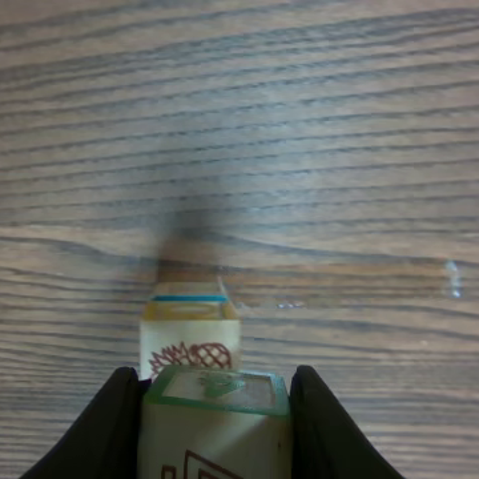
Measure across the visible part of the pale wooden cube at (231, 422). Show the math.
Real span ≈ 2.8 cm
Endpoints: (141, 422), (290, 422)
Span in pixels = 290 − 141 = 149 px
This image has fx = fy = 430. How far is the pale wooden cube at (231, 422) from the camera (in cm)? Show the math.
Distance = focal length × real span / span in pixels = 430 × 2.8 / 149 = 8.1 cm
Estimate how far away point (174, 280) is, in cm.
18.9
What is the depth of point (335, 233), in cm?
18.8
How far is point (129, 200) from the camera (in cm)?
18.7
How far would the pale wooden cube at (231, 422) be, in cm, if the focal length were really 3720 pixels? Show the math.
Distance = focal length × real span / span in pixels = 3720 × 2.8 / 149 = 69.9 cm
